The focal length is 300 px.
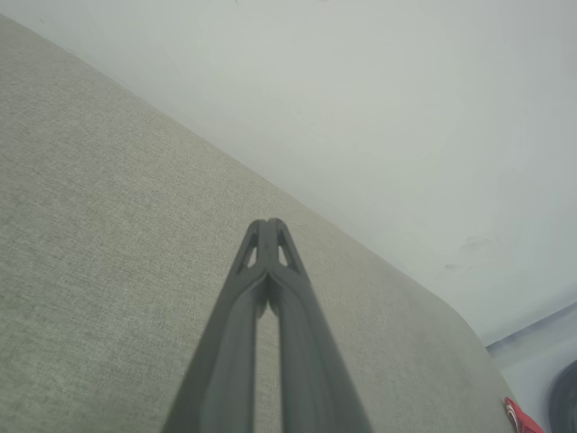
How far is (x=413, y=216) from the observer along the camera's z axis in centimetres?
76.2

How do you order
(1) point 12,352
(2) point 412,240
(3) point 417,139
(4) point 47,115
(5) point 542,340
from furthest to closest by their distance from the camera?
(5) point 542,340 → (2) point 412,240 → (3) point 417,139 → (4) point 47,115 → (1) point 12,352

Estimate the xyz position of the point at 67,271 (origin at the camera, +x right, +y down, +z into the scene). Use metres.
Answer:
(-0.134, 0.033, 0.174)

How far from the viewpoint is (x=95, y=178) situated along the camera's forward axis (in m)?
0.231

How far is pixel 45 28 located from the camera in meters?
0.495

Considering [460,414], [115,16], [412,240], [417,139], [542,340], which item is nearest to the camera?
[460,414]

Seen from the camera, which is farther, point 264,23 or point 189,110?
point 189,110

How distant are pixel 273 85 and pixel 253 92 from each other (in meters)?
0.041

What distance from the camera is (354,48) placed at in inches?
20.71

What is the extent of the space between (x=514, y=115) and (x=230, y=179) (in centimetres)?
61.4

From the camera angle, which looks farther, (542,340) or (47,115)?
(542,340)

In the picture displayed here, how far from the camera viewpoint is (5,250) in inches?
6.25

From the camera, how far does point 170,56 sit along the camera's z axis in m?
0.530

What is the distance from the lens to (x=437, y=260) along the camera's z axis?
0.861m

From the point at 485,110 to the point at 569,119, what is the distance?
0.196 metres

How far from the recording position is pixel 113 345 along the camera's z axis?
167 mm

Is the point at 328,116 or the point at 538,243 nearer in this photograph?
the point at 328,116

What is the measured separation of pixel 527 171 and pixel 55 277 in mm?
882

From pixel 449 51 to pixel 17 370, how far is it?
697mm

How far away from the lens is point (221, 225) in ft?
0.961

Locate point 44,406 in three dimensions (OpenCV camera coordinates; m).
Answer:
(-0.116, 0.091, 0.134)

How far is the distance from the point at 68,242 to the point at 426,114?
63.8 cm

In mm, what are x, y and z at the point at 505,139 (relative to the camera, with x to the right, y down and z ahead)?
(475, -168, 639)
